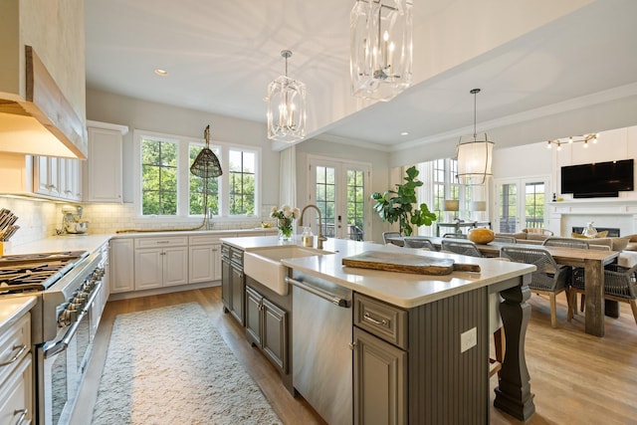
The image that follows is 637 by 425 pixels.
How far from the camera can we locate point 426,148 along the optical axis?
6.36m

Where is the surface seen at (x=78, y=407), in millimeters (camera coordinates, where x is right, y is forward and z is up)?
(-1537, 1796, -1247)

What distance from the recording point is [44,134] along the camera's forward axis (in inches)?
61.6

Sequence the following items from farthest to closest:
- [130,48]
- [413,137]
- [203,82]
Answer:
[413,137]
[203,82]
[130,48]

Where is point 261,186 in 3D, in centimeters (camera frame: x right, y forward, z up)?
(-113, 554, 51)

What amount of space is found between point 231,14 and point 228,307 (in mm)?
2954

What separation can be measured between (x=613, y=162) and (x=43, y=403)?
10.2 m

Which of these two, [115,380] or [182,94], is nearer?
[115,380]

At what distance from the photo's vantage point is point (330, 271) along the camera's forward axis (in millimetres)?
1568

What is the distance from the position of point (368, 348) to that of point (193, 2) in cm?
291

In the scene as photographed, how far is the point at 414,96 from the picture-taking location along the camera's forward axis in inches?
161

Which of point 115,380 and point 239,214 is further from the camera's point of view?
point 239,214

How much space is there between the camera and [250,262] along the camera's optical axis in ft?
7.68

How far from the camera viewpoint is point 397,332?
1.13 metres

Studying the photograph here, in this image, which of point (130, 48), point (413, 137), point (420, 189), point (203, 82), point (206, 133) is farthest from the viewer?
point (420, 189)

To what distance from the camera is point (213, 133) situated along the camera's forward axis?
5.06 m

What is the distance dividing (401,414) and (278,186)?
4963 millimetres

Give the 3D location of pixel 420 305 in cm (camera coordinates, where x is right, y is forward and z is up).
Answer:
(41, 113, -37)

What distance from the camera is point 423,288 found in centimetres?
123

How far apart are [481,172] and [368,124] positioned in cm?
249

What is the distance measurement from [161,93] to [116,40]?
1341 millimetres

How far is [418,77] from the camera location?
2.63 metres

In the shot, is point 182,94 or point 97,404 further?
point 182,94
